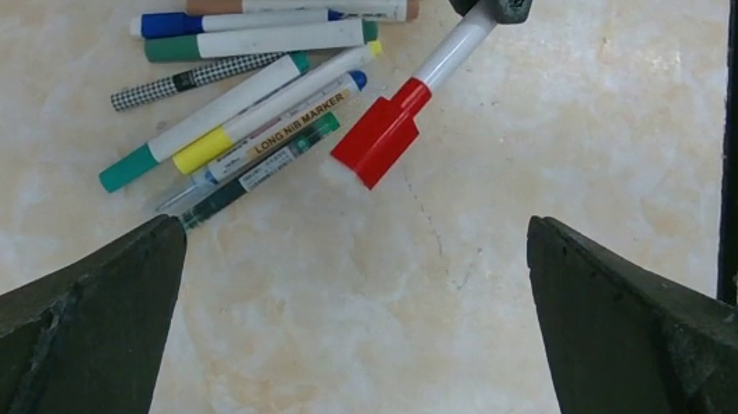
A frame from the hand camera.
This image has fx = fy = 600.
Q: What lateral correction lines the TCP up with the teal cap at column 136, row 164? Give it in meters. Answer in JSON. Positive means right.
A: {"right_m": -0.110}
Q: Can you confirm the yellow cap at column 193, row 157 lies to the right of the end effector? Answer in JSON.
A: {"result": false}
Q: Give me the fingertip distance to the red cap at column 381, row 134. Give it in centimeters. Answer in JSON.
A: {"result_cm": 3.3}
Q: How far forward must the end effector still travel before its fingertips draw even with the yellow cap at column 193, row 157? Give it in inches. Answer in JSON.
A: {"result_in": 4.6}
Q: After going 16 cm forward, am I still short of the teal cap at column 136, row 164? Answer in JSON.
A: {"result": false}
